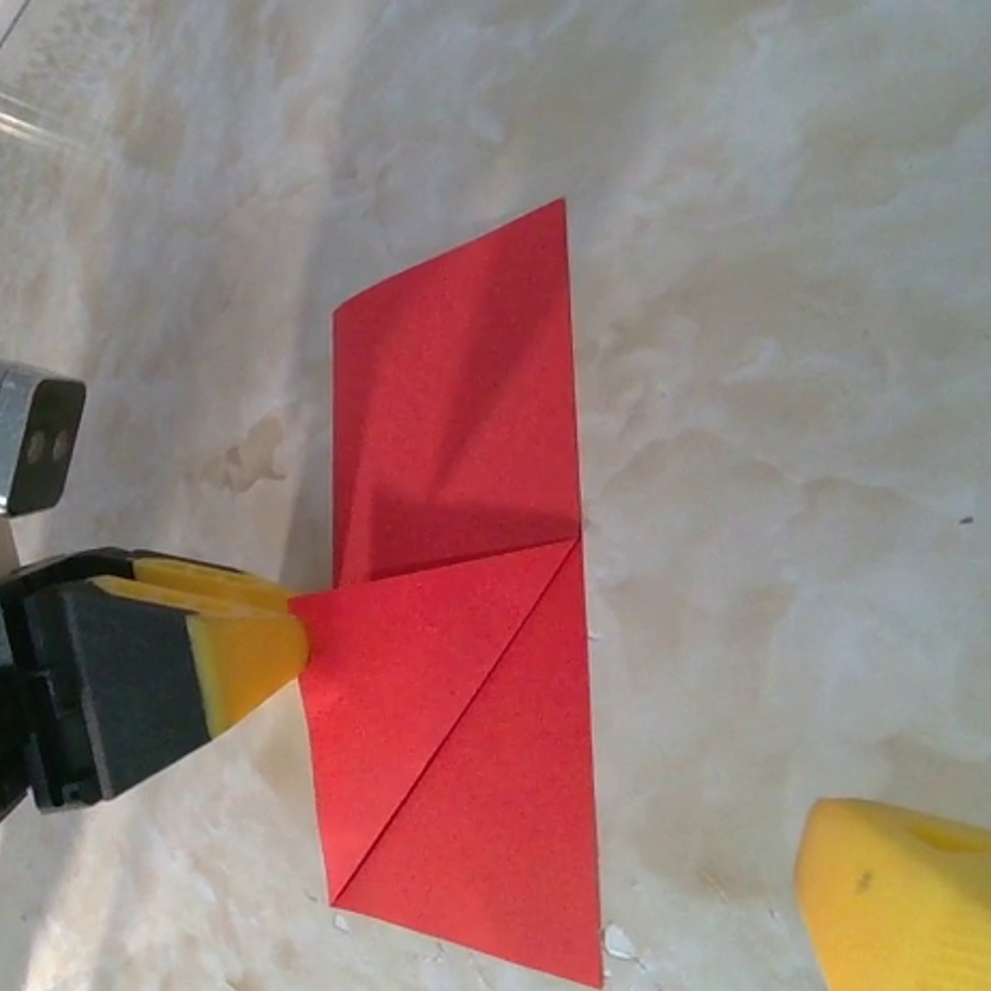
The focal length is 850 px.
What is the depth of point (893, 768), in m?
0.150
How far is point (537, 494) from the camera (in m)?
0.219
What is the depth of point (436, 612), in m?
0.241
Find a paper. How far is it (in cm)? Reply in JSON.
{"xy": [447, 691], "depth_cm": 23.4}
